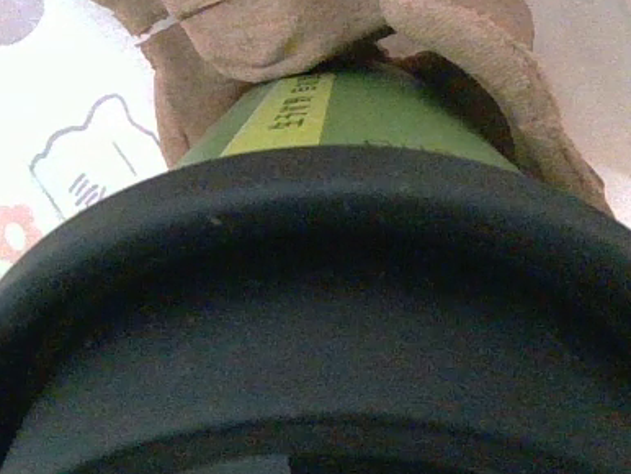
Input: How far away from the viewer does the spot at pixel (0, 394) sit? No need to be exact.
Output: About 67 mm.
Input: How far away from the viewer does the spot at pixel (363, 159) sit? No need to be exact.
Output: About 58 mm.
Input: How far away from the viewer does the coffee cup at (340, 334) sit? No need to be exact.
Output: About 51 mm.
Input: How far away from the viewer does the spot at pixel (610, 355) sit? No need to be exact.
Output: About 62 mm.
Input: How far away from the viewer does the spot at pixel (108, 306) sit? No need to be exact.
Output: About 63 mm.
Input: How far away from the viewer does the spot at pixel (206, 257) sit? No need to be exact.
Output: About 60 mm.
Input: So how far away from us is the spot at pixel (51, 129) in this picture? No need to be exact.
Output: About 184 mm.
